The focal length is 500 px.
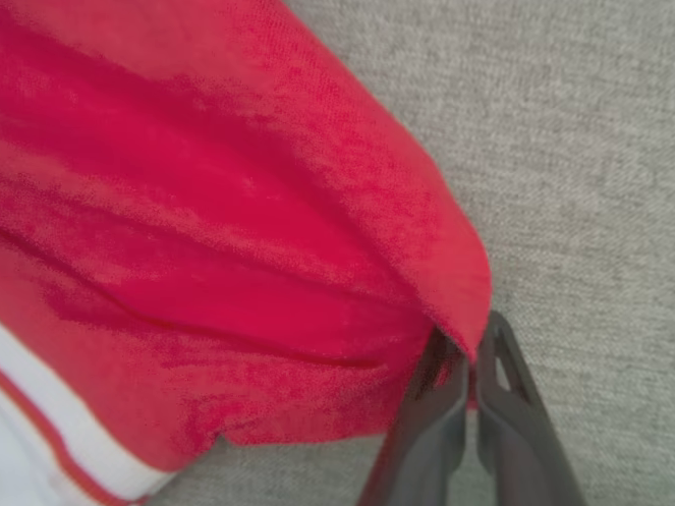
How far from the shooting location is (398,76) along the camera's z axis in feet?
0.345

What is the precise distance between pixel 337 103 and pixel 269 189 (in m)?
0.022

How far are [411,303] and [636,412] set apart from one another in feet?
0.169

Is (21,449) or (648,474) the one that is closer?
(648,474)

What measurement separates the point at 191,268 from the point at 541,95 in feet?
0.264

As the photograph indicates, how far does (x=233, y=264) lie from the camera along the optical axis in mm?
109

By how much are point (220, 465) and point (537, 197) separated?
88 mm

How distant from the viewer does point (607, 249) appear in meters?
0.093

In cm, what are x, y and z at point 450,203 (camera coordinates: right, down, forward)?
(2.2, -1.0, 9.4)

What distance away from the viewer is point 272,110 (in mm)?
98

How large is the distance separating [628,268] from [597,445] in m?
0.037

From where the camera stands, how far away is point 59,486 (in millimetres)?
106

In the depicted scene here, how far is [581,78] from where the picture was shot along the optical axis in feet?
0.316

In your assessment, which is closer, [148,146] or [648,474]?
[648,474]

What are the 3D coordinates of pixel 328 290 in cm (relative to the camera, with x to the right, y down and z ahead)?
(-0.1, 0.8, 10.4)

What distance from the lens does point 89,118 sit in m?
0.115

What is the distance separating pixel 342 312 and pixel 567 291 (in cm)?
4.6

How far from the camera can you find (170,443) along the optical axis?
10.3cm

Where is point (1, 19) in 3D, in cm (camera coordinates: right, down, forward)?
(-6.7, -4.7, 11.8)

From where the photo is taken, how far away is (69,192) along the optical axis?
0.113 m
